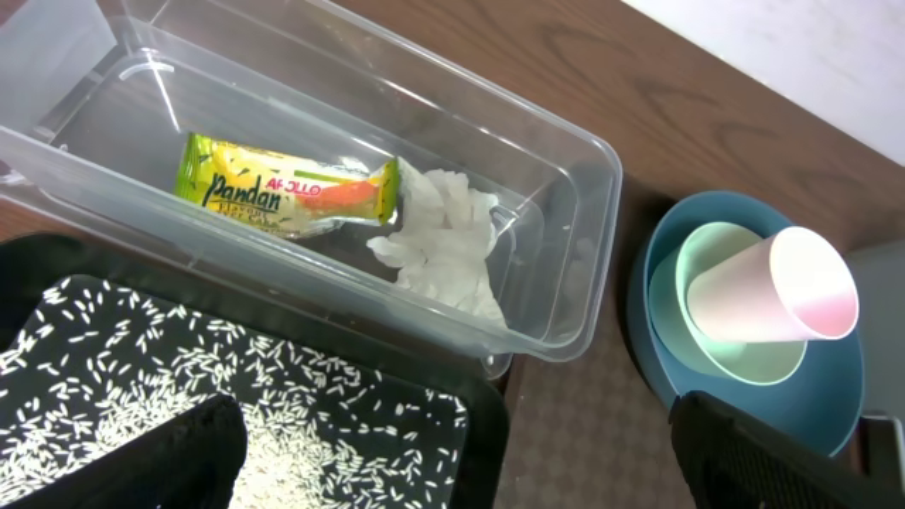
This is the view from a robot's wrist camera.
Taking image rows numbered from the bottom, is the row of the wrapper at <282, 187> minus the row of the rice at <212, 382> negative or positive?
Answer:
positive
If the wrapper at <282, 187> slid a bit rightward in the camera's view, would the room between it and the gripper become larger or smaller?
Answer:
smaller
